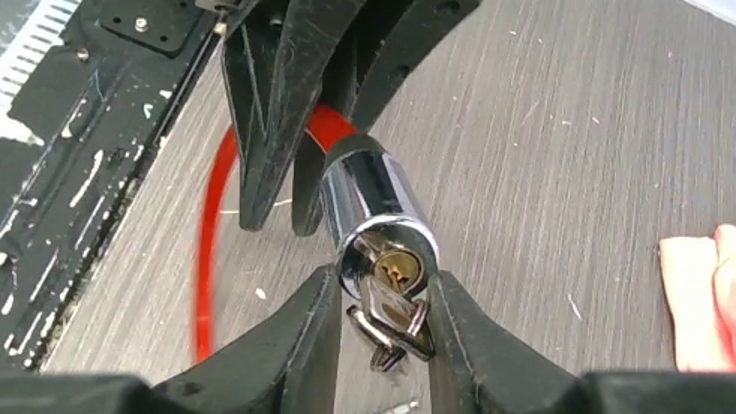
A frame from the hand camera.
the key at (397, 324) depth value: 5.0 in.
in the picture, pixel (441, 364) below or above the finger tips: Below.
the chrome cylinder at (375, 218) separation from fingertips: 0.8 in.
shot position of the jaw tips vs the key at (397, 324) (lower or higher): Higher.
